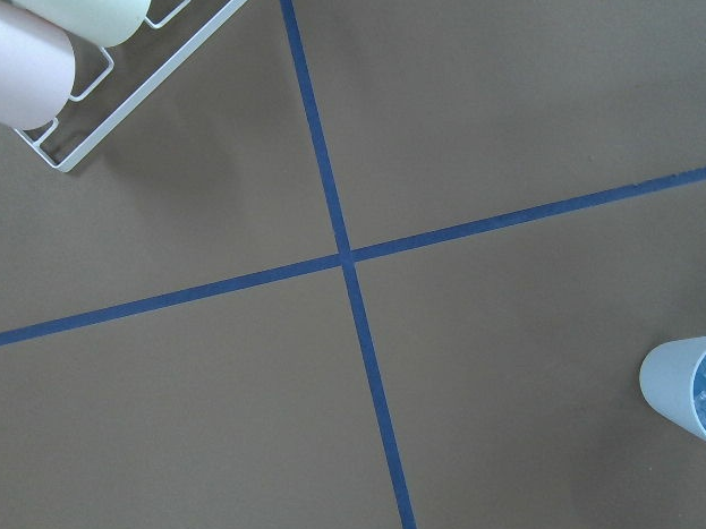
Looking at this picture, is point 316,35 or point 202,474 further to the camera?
point 316,35

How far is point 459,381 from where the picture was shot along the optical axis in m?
0.402

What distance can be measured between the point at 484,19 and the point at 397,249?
0.200 metres

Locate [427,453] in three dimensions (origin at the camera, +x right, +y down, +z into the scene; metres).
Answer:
(0.057, 0.143, 0.398)

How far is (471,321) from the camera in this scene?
1.332 feet

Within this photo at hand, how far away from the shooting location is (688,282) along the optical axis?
40.4 cm

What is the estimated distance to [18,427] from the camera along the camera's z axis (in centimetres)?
40.7

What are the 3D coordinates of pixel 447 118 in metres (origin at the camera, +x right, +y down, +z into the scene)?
(0.075, -0.116, 0.420)

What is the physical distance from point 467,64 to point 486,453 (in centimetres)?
30.5

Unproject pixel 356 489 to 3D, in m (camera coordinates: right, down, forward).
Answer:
(0.003, 0.170, 0.397)

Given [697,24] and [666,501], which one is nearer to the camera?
[666,501]

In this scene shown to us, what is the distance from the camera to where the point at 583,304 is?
40.5 cm

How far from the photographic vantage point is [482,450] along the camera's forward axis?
1.305ft

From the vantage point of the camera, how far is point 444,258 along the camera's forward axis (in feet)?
1.347

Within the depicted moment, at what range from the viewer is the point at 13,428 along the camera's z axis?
0.407 metres

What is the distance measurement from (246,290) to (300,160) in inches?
4.40

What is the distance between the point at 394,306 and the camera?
0.408 m

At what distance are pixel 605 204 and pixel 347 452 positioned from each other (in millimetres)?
277

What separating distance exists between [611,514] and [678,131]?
0.300 meters

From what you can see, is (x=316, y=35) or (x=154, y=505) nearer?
(x=154, y=505)

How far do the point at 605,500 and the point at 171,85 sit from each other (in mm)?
466
